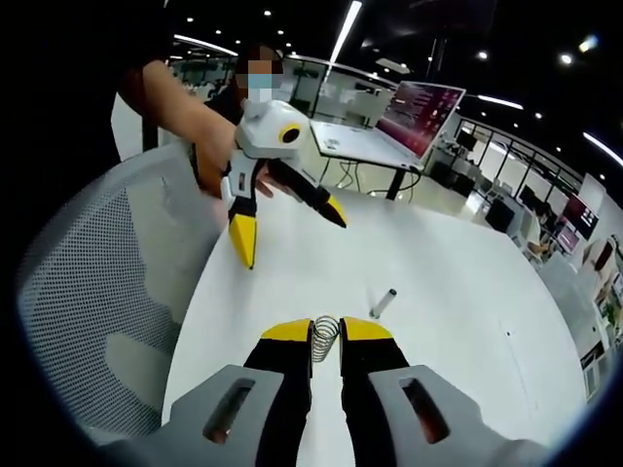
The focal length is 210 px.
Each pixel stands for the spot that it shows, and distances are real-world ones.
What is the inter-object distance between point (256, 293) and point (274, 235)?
0.413 ft

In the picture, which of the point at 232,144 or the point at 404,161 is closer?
the point at 232,144

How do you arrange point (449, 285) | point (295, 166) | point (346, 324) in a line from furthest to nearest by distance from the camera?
point (449, 285) → point (295, 166) → point (346, 324)

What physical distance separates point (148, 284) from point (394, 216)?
1.830 ft

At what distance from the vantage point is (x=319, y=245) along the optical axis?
369mm

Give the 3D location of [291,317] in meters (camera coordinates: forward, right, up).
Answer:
(0.242, -0.036, -0.110)

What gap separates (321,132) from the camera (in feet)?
1.693

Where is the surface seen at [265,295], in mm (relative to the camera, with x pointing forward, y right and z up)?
(259, -73, -86)

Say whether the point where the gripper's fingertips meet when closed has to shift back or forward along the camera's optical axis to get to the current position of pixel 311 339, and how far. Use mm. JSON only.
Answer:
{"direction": "back", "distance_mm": 40}

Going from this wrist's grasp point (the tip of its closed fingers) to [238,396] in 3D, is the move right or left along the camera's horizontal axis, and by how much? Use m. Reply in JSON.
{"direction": "left", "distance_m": 0.030}

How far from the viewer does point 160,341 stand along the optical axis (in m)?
0.167

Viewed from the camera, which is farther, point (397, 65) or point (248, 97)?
point (397, 65)

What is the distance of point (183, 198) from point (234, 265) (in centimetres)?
12.5

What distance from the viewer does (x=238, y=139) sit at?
0.697 feet

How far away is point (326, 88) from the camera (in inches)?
185.26

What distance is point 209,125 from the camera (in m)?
0.225

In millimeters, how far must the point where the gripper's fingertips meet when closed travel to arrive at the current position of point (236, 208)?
130

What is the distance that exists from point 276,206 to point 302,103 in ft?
18.796

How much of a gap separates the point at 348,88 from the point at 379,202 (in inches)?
221.40

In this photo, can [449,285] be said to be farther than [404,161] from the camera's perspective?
No

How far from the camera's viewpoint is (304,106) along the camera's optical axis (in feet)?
16.436

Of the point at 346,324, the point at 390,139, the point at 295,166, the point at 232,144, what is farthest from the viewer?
the point at 390,139

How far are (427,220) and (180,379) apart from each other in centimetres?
68.9

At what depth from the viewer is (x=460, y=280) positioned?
15.08 inches

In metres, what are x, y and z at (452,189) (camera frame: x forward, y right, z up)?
(4.306, 3.262, 1.027)

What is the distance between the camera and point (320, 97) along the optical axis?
4.865 metres

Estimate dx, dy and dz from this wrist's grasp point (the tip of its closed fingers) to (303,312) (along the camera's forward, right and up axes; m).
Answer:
(0.127, -0.026, -0.045)
